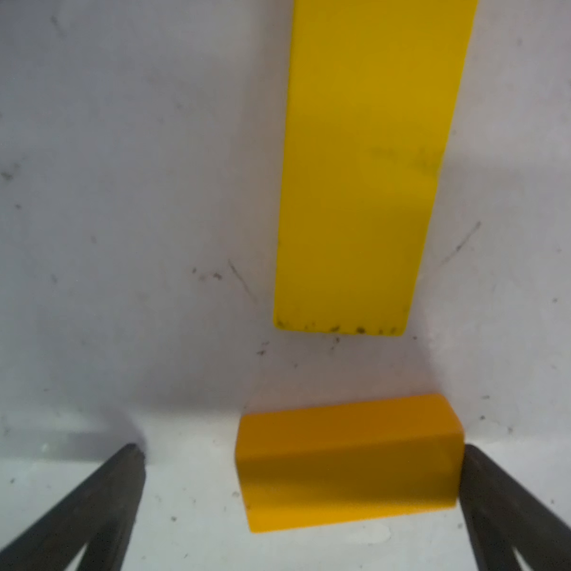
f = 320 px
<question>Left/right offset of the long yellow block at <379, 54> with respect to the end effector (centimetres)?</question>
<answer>1.2 to the right</answer>
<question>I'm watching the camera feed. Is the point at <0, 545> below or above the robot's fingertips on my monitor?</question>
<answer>below</answer>
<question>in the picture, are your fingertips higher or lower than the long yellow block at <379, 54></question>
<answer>lower</answer>
